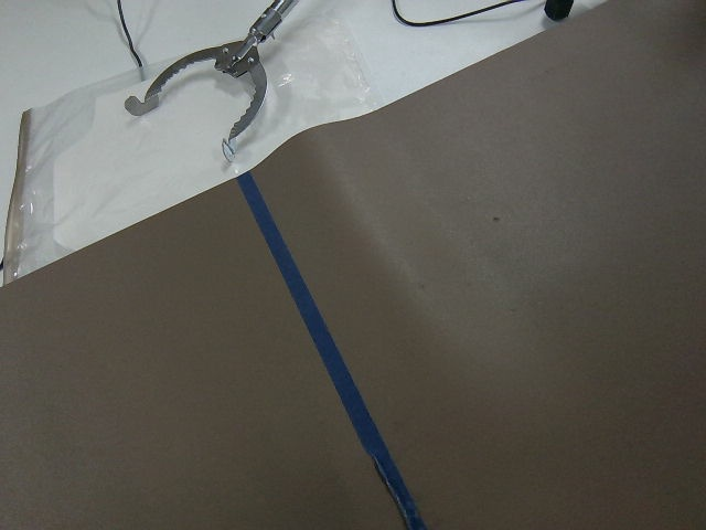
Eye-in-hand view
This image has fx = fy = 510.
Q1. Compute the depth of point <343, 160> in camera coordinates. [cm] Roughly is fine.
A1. The camera is 33 centimeters from point <343, 160>.

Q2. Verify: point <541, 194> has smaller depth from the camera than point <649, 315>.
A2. no

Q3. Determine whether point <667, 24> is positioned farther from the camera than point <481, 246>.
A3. yes

